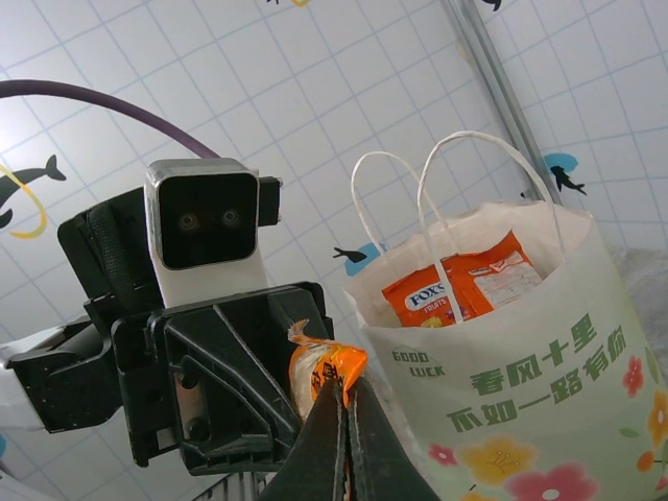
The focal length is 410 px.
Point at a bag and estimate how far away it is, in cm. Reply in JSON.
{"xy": [534, 401], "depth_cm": 26.7}
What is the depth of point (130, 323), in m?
0.17
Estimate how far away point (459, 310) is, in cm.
34.3
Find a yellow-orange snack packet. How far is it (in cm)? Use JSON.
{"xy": [318, 360], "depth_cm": 10.5}
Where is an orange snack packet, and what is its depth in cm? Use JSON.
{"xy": [491, 279], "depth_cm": 35.5}
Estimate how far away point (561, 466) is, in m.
0.29
